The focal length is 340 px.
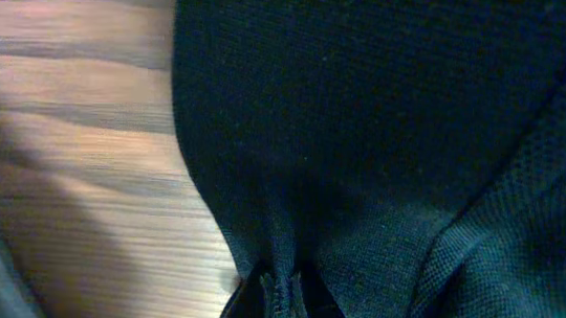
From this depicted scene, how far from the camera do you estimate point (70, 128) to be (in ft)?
0.281

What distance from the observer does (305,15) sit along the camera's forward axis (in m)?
0.062

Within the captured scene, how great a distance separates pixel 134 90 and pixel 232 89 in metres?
0.024

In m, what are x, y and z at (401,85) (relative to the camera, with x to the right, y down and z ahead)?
(0.023, -0.014, 0.065)

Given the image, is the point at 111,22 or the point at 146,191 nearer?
the point at 111,22

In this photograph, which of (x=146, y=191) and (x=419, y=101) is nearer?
(x=419, y=101)

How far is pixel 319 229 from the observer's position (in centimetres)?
8.7

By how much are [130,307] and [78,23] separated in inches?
3.78

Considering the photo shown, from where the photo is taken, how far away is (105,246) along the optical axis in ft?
0.349

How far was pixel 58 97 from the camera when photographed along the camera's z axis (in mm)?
82

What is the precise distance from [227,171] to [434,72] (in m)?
0.049

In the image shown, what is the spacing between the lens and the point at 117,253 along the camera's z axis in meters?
0.107

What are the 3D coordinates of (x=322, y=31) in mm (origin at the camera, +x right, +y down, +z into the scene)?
(7, -24, 63)

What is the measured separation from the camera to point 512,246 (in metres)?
0.078

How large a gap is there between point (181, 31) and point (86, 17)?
0.021 meters

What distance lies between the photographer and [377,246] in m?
0.086

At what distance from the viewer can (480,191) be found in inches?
2.85

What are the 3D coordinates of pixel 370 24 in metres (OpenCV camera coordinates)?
(0.016, -0.024, 0.061)

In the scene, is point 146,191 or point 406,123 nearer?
point 406,123

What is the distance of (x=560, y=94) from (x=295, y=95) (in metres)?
0.048

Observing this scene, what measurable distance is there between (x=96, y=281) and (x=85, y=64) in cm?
7.8
